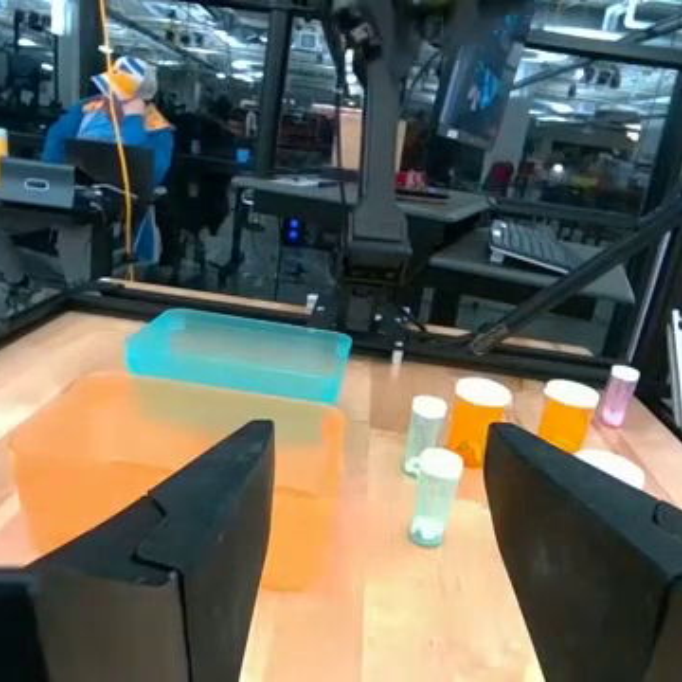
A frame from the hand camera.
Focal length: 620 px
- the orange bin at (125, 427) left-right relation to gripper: Left.
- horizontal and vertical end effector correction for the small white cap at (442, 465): 0.06 m to the right / 0.15 m down.
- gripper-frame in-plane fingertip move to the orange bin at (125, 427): 0.16 m to the left / 0.15 m down.
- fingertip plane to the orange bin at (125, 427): 0.30 m.
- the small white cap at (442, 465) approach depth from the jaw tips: 0.25 m.
